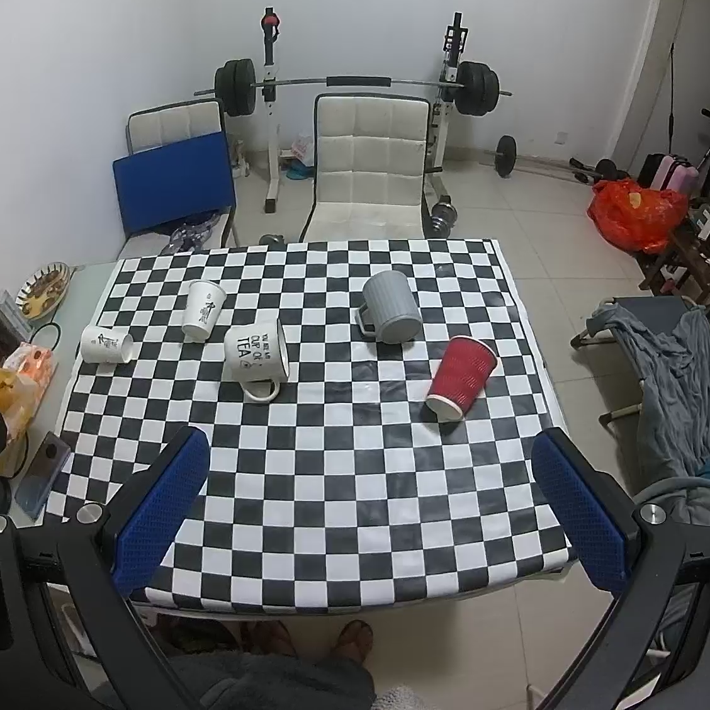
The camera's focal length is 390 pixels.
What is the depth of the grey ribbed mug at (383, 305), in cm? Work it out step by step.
Physical size ≈ 12.2 cm
Edge pixels: (372, 276), (398, 343)
Size in the image = √((398 - 372)² + (343 - 276)²) = 72 px
Distance = focal length · physical size / size in the image = 390 · 12.2 / 72 = 66.1 cm
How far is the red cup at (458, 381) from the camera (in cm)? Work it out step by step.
Physical size ≈ 13.8 cm
Edge pixels: (439, 421), (479, 341)
Size in the image = √((479 - 439)² + (421 - 341)²) = 89 px
Distance = focal length · physical size / size in the image = 390 · 13.8 / 89 = 60.5 cm
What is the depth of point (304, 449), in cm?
55.4
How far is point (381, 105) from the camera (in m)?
1.189
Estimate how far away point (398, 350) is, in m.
0.674
